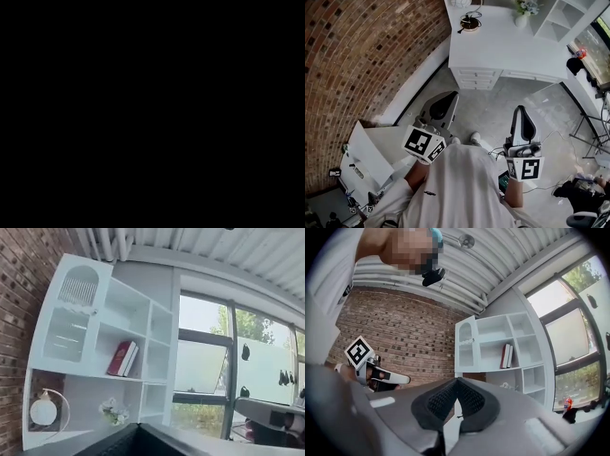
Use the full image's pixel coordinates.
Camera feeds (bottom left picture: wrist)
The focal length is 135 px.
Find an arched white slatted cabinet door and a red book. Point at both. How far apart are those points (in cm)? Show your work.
Arched white slatted cabinet door: at (77, 290), depth ≈ 66.5 cm
Red book: at (122, 357), depth ≈ 95.4 cm
Gap across the image ≈ 43.4 cm
Depth gap = 95.4 - 66.5 = 28.9 cm
Distance = √(gap across the image² + depth gap²) = √(43.4² + 28.9²) = 52.1 cm
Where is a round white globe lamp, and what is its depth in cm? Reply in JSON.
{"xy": [43, 411], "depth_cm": 54.3}
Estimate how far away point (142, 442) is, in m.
0.095
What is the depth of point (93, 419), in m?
1.289
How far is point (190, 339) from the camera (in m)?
1.776
